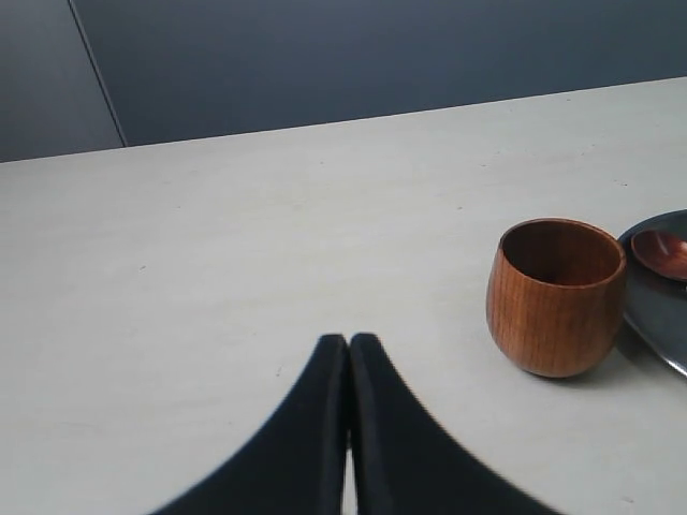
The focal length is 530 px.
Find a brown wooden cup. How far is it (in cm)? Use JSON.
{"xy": [544, 310], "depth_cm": 29.0}
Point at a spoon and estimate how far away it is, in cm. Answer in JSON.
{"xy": [659, 251], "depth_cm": 39.7}
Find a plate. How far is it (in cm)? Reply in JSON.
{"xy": [657, 299], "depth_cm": 36.3}
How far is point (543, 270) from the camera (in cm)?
35.1
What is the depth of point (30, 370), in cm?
37.6
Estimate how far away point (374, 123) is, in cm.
66.7
